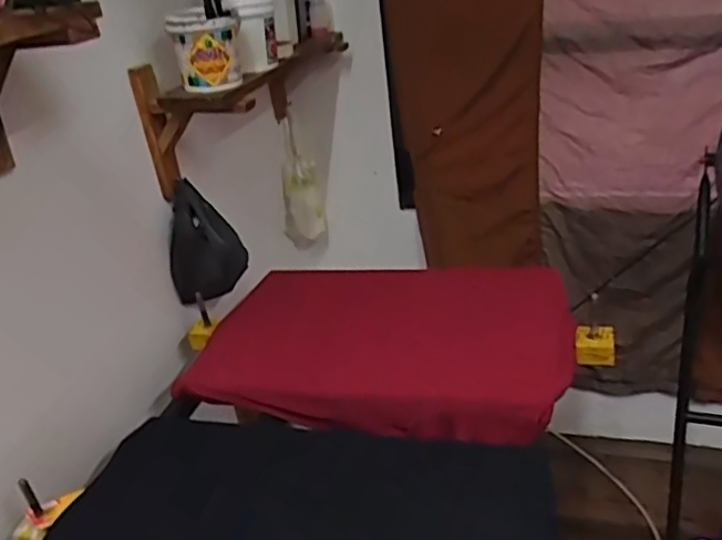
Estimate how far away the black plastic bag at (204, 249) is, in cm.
129.1
